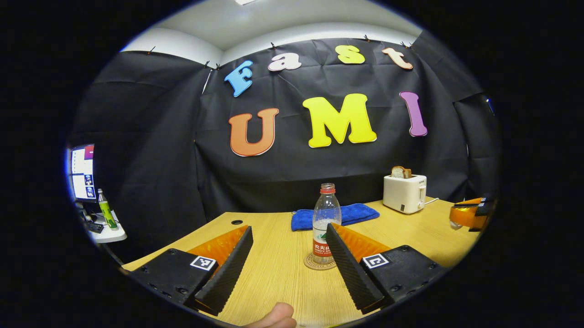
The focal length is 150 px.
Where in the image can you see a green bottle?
(105, 209)

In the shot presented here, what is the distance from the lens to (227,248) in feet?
0.297

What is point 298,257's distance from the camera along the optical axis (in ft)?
0.939

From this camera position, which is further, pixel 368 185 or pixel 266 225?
pixel 368 185

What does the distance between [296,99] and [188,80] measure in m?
0.803

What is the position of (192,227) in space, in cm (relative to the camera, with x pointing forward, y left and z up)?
(61.1, 56.1, -40.1)

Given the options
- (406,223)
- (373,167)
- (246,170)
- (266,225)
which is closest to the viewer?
(406,223)

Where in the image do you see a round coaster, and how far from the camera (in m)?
[315, 265], 0.240 m

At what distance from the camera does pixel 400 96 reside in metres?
0.515

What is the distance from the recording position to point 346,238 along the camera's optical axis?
4.23 inches

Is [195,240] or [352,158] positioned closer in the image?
[195,240]

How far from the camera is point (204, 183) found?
0.727 m

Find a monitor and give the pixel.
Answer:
[81,173]

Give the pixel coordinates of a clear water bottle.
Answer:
[326,218]

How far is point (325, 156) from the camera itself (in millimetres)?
633

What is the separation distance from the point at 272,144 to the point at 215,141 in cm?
34.5

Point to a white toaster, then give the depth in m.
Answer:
(404, 193), 0.411 m

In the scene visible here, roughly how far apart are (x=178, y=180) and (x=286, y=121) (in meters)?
0.680

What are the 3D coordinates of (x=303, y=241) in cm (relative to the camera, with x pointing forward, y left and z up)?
(36.7, -3.6, -25.2)

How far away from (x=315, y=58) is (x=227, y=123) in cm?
72.4

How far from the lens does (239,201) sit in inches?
27.95

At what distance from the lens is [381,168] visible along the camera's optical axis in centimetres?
58.4
